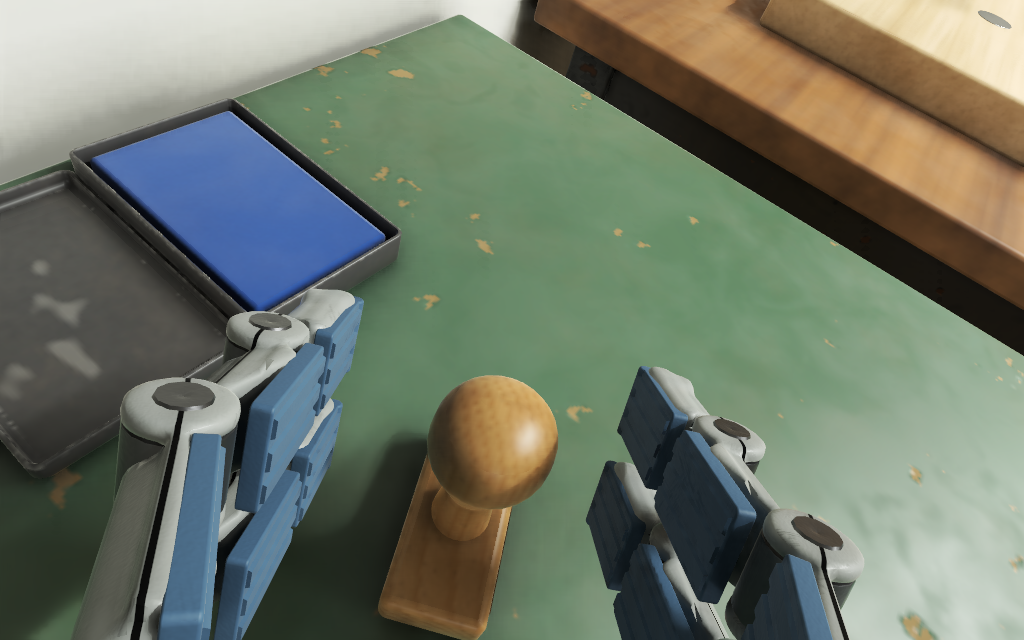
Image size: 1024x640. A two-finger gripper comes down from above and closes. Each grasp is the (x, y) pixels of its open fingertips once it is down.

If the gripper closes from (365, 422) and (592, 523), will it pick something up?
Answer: Yes

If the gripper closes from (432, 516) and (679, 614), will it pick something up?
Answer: No

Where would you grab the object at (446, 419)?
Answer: [[385, 431], [570, 517]]

